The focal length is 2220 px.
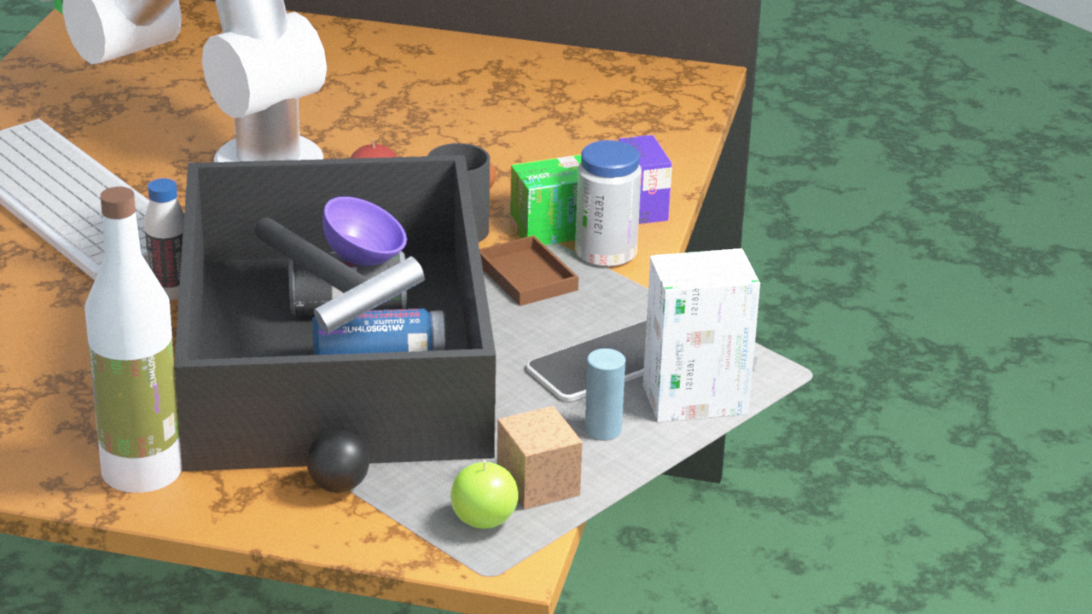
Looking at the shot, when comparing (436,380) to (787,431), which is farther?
(787,431)

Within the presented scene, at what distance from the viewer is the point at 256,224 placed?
2.389 meters

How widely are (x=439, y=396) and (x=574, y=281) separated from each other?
0.351 metres

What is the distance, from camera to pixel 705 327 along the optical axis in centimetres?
216.8

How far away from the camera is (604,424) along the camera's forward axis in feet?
7.147

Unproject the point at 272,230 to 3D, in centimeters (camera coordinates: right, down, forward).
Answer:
(-29.0, -8.1, 235.5)

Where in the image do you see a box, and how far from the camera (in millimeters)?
[700, 334], 2172 millimeters

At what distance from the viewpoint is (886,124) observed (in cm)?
426.1

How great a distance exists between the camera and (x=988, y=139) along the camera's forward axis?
4220 mm

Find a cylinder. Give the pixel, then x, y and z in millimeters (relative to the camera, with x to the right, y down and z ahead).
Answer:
(604, 394), at (57, 85, 2160)

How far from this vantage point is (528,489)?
2080 millimetres

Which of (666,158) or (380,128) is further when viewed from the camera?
(380,128)

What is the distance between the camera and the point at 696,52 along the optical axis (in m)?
2.919

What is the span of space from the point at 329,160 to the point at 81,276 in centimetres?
30.0

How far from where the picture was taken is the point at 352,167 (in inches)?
95.03

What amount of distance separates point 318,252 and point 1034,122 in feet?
7.731

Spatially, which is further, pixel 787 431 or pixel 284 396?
pixel 787 431

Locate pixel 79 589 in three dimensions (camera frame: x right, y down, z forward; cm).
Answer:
(-63.5, 38.5, 302.8)

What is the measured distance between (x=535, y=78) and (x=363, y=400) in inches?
34.24
